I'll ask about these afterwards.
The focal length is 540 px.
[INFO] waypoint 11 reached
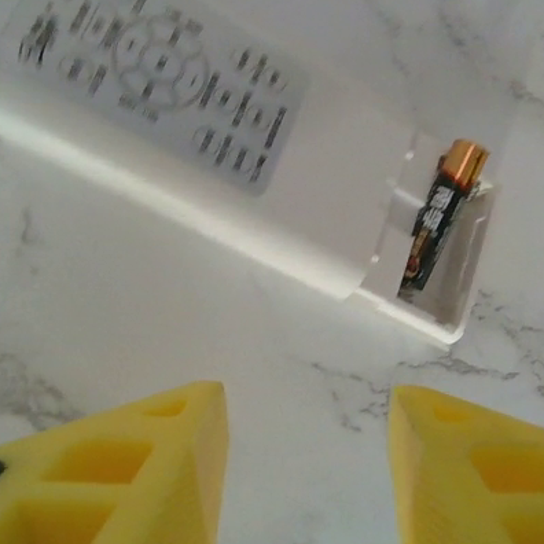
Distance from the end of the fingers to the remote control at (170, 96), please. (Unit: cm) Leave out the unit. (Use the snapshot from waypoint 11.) 7.2
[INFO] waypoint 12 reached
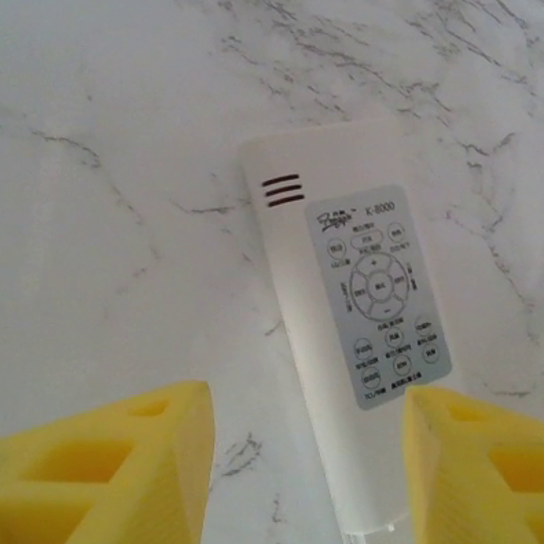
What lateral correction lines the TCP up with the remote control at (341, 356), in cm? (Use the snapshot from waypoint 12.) right: 0.8
